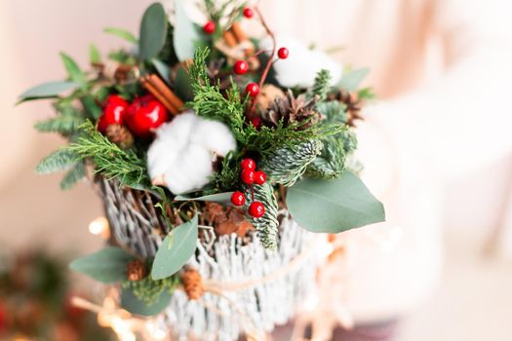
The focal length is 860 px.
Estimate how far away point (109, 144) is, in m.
0.66
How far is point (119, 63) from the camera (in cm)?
77.5
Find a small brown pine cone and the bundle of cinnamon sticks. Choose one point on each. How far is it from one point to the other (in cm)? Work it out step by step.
Small brown pine cone: pixel (192, 284), depth ≈ 72.0 cm
Bundle of cinnamon sticks: pixel (162, 93), depth ≈ 70.0 cm
Difference in the image plane ≈ 16.1 cm
Depth difference = 72.0 - 70.0 = 2.0 cm
Distance = √(difference in the image plane² + depth difference²) = √(16.1² + 2.0²) = 16.2 cm
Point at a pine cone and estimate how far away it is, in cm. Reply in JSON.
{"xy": [293, 110], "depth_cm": 64.7}
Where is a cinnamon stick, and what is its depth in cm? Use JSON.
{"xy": [158, 95], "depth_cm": 70.2}
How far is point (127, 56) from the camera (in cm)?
78.3
